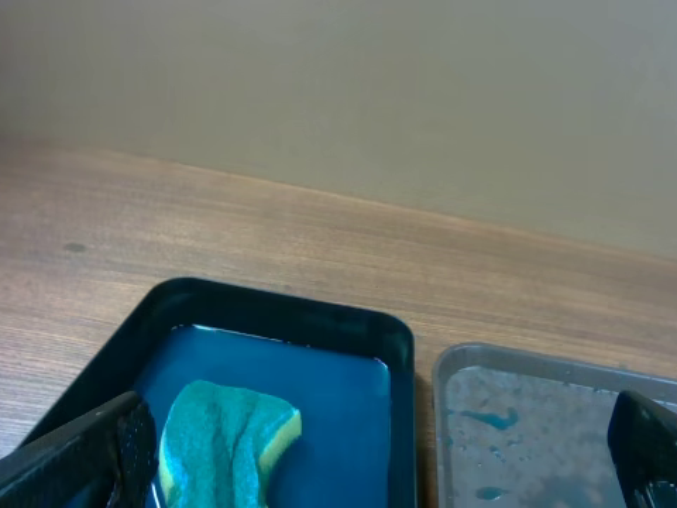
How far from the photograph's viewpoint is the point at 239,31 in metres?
0.535

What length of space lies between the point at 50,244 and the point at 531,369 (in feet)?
1.415

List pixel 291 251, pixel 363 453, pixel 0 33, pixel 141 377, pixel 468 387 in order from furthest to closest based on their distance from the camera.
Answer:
pixel 0 33 > pixel 291 251 > pixel 468 387 > pixel 141 377 > pixel 363 453

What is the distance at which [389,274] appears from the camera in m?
0.468

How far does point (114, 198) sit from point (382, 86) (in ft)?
1.073

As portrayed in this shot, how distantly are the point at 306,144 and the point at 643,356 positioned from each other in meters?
0.446

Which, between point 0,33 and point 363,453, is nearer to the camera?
point 363,453

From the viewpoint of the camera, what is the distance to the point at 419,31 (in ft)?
1.659

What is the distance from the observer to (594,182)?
56.3 centimetres

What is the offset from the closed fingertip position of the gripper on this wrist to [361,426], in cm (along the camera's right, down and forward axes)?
(0.7, 7.9, 20.4)

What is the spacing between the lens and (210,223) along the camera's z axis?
0.506 meters

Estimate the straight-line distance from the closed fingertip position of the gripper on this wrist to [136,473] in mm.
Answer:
50

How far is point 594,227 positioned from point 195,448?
568mm

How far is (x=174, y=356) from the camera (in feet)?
1.088

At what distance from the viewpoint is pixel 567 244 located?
0.590m

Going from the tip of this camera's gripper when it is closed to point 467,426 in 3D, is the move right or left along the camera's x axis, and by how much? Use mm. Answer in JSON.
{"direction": "right", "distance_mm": 81}

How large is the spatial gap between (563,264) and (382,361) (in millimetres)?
319

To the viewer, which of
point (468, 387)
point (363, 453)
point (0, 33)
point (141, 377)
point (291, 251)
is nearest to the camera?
point (363, 453)

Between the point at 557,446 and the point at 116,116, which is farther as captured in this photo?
the point at 116,116

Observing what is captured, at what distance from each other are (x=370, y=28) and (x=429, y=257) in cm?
26.5

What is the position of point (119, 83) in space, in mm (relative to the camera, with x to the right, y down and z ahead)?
(-267, -208, 586)

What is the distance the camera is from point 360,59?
0.531 meters

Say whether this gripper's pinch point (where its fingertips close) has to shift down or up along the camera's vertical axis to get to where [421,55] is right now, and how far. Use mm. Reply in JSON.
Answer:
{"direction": "up", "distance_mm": 261}

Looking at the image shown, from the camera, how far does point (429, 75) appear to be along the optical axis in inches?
20.76

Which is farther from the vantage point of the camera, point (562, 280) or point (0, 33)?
point (0, 33)

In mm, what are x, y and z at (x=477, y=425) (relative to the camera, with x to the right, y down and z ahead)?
(97, 119, 309)

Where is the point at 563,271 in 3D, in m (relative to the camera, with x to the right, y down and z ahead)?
(0.271, 0.021, 0.527)
